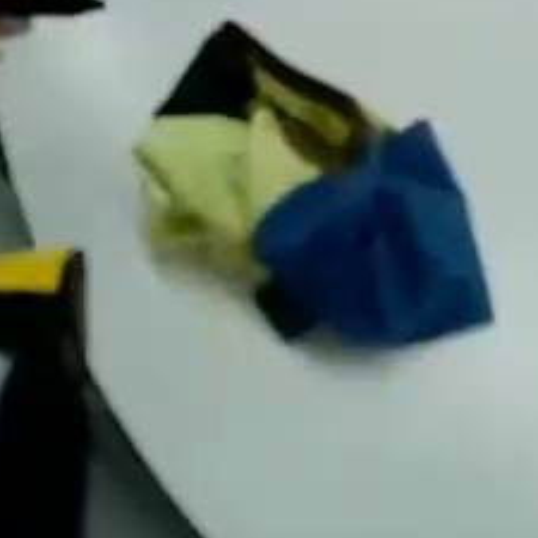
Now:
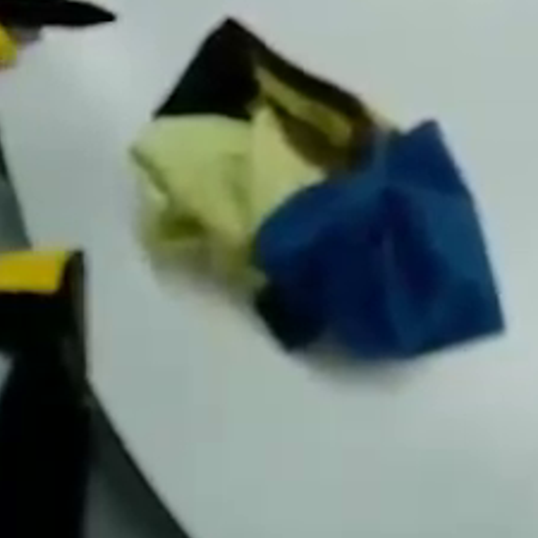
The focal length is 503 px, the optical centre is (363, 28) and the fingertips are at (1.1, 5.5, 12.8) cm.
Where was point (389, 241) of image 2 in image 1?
[381, 238]
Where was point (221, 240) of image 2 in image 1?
[221, 236]
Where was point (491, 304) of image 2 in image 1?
[481, 298]
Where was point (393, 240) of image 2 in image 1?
[386, 237]
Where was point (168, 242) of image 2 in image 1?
[170, 238]
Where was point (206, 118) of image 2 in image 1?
[206, 118]
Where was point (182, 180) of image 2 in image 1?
[184, 179]
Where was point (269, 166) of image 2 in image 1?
[267, 164]
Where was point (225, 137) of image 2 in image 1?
[225, 136]
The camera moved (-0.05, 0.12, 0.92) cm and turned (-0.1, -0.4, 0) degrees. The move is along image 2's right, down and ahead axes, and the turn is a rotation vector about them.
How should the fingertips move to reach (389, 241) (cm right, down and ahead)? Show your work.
Match in image 1: (381, 238)
Lens distortion: too large to triangulate
Estimated depth ≈ 20.2 cm
Right of the camera ≈ 1.1 cm
Down from the camera ≈ 9.2 cm
Offset = (right, down, depth) - fingertips = (1.1, 9.2, 20.2) - (1.1, 5.5, 12.8) = (0.0, 3.7, 7.4) cm
Between the fingers? no
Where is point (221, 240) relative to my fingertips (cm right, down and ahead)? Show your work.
Match in image 1: (221, 236)
Lens distortion: too large to triangulate
Estimated depth ≈ 24.1 cm
Right of the camera ≈ -7.5 cm
Down from the camera ≈ 11.2 cm
Offset = (right, down, depth) - fingertips = (-7.5, 11.2, 24.1) - (1.1, 5.5, 12.8) = (-8.6, 5.7, 11.3) cm
Between the fingers? no
